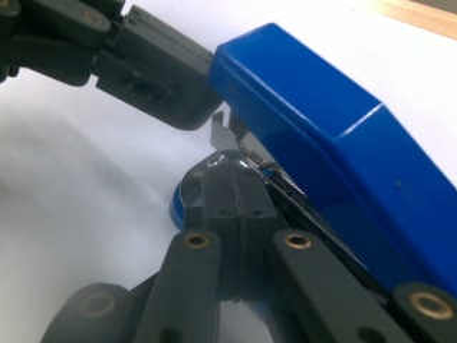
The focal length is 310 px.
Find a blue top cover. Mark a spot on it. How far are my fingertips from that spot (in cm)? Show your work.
Where the fingertips would meet: pixel (224, 190), depth ≈ 11.2 cm
Blue top cover: pixel (387, 200), depth ≈ 7.3 cm
Ahead = object depth − fingertip depth = 7.3 − 11.2 = -3.9 cm
Right of the fingertips ≈ 3.6 cm
Down from the fingertips ≈ 0.0 cm
Total distance = √(ahead² + right² + down²) = √((-3.9)² + 3.6² + 0.0²) = 5.3 cm
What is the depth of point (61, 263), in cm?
12.0
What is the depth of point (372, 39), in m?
0.219
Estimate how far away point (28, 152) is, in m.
0.158
